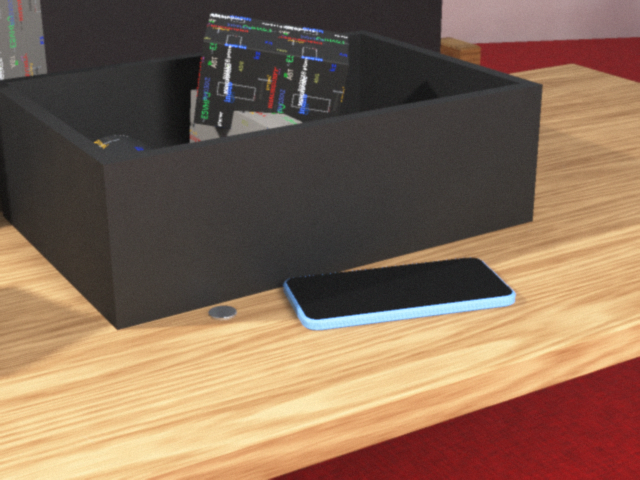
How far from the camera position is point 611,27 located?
14.672 ft

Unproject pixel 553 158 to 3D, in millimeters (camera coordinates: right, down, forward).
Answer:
(234, -82, 1102)

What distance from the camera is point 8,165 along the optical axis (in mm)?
911

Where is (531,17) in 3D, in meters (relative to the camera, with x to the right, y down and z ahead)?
(0.848, -0.892, 4.405)

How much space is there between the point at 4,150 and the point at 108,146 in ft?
0.325

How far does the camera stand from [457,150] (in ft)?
2.857

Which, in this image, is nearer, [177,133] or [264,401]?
[264,401]

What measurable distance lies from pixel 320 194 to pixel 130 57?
0.761m

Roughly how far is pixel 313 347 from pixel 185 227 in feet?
0.403

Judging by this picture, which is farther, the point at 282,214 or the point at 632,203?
the point at 632,203

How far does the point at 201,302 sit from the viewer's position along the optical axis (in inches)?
30.99

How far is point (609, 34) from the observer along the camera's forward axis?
4.482 m

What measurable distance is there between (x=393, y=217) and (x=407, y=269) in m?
0.049

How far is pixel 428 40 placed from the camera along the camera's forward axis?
173.5cm

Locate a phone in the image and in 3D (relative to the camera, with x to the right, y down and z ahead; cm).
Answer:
[396, 293], at (5.5, 3.9, 79.1)

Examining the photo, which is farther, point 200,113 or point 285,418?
point 200,113

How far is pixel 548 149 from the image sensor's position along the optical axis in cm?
112.9

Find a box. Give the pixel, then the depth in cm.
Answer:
(269, 70), 90.6 cm

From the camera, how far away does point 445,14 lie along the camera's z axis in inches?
171.15
